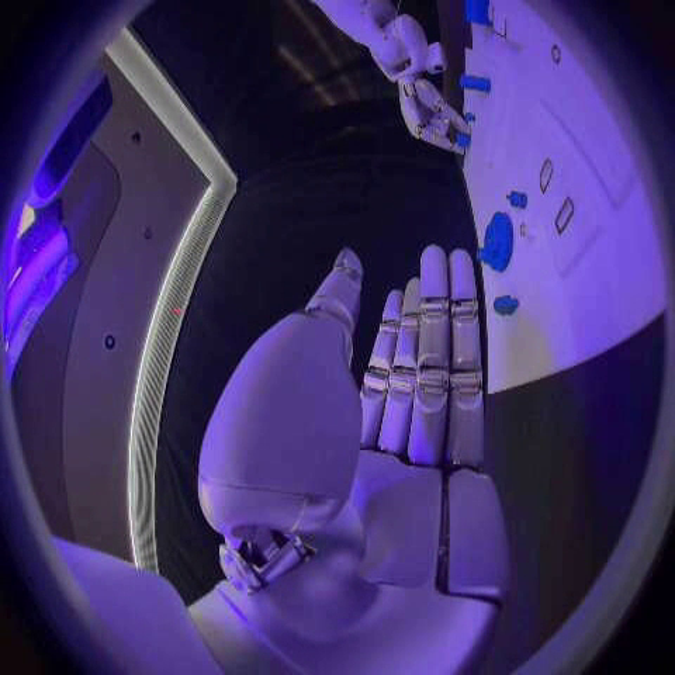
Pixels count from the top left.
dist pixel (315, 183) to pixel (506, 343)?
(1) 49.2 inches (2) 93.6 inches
1

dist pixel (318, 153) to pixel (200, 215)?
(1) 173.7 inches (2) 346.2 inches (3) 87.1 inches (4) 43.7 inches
4

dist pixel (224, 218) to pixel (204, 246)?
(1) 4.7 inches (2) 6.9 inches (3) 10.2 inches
3

